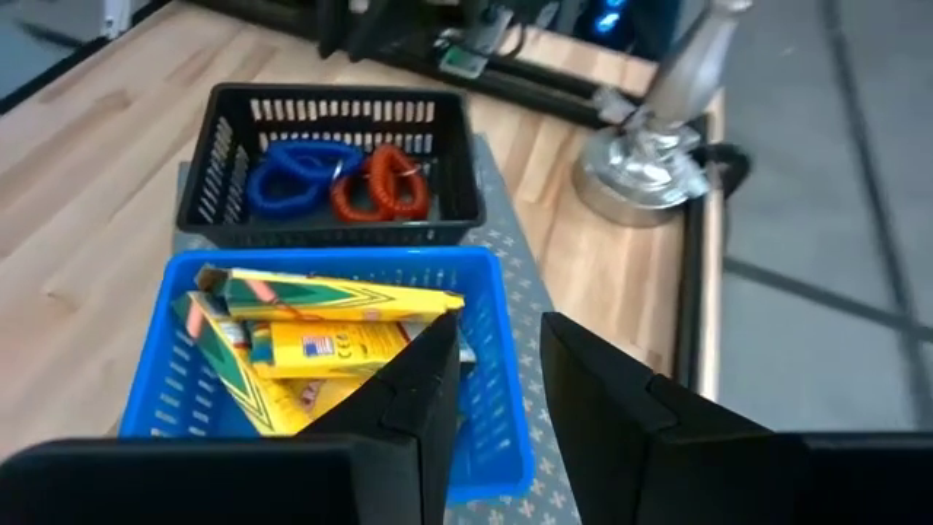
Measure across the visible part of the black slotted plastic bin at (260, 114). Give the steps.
Real size ≈ 15.6 cm
Opposite edges: (191, 165), (473, 165)
Size in pixels = 473 − 191 = 282 px
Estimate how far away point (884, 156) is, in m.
2.231
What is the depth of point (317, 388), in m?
0.218
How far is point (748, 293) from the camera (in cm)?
166.9
